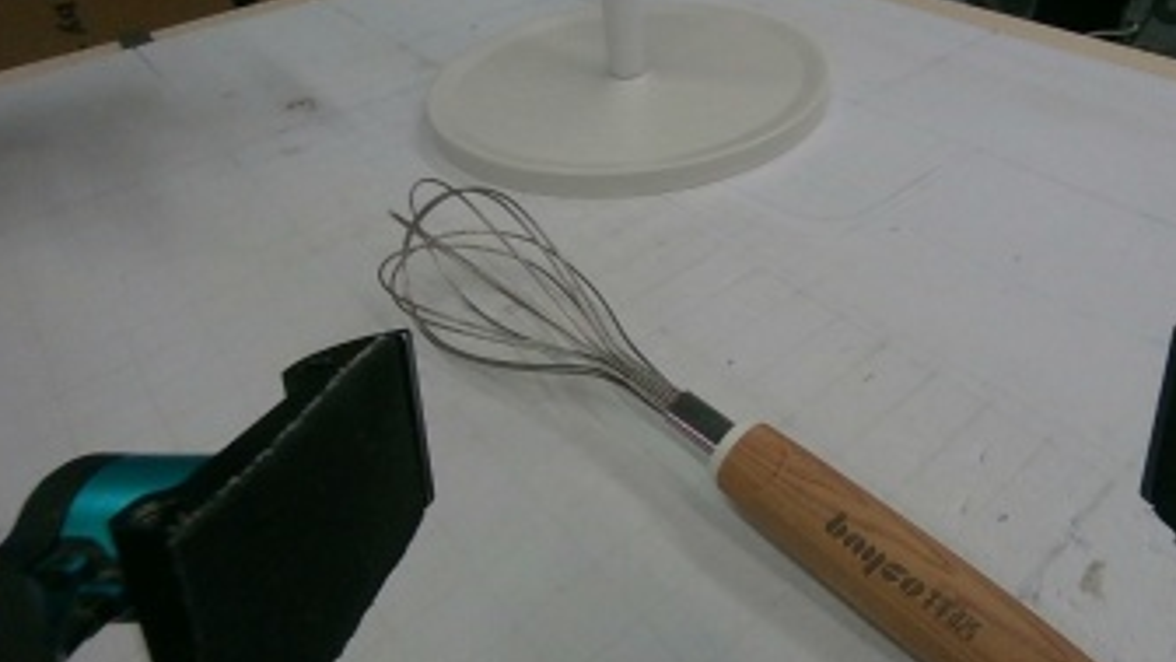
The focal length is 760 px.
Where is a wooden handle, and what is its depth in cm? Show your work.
Pixel: (911, 586)
Edges: (912, 652), (974, 572)
Span in pixels = sqrt((974 - 912)**2 + (652 - 572)**2) = 101 px
Actual span ~ 2.2 cm
Distance = focal length * actual span / span in pixels = 760 * 2.2 / 101 = 16.6 cm
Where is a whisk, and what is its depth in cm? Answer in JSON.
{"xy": [477, 278], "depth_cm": 29.0}
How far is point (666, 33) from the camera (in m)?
0.441
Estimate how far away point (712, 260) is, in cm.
29.1
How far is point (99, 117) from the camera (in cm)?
41.8
